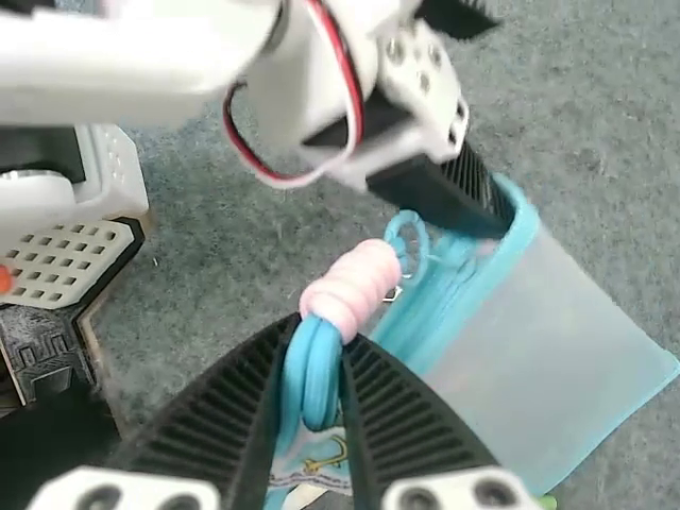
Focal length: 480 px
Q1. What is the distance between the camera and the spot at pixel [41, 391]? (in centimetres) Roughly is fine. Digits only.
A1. 26

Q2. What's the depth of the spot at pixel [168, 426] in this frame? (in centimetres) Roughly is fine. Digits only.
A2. 9

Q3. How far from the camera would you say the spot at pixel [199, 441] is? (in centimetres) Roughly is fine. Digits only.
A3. 9

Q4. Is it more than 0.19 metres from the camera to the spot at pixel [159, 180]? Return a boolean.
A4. true

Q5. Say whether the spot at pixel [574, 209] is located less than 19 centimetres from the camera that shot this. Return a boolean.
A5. false

